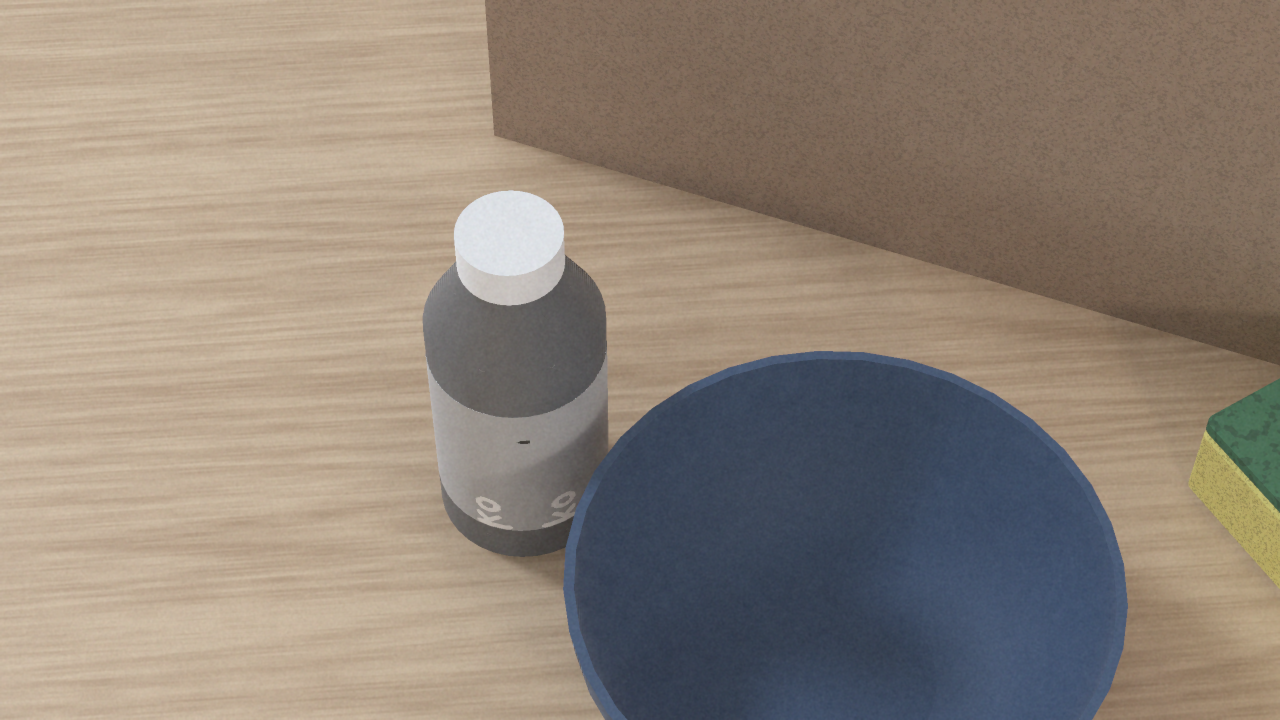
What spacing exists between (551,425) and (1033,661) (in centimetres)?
15.5

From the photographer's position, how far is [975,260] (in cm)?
82.3

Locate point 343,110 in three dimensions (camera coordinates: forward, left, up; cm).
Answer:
(87.2, 10.4, 8.7)

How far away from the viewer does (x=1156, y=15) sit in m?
0.71

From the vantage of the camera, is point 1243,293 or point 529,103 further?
point 529,103

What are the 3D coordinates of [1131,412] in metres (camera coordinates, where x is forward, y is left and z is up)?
(0.796, -0.157, -0.017)

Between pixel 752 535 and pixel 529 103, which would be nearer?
pixel 752 535

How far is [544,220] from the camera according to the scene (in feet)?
2.23

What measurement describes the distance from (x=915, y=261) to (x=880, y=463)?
10.4 centimetres

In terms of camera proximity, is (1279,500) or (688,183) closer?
(1279,500)

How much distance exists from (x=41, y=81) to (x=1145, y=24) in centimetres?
39.3

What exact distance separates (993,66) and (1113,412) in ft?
0.40

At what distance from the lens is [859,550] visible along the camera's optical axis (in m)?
0.76

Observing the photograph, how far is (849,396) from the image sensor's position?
74.4 centimetres

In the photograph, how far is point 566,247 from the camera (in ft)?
2.74

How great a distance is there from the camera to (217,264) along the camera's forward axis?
0.83 metres

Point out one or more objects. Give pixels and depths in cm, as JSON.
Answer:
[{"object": "bottle", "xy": [516, 377], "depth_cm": 69.2}]

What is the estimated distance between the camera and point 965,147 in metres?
0.78
